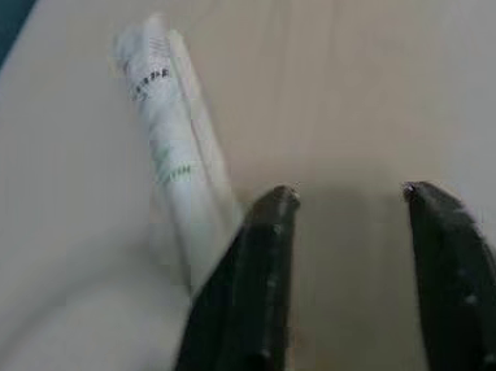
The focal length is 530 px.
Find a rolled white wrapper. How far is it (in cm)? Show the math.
Pixel: (168, 121)
Opposite edges: (153, 161), (218, 141)
Span in the image = √((218 - 153)² + (161 - 141)²) = 68 px
Actual span ≈ 1.8 cm
Depth = focal length × actual span / span in the image = 530 × 1.8 / 68 = 14.0 cm
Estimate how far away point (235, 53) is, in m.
0.17
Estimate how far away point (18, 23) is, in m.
0.25
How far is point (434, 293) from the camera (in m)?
0.09
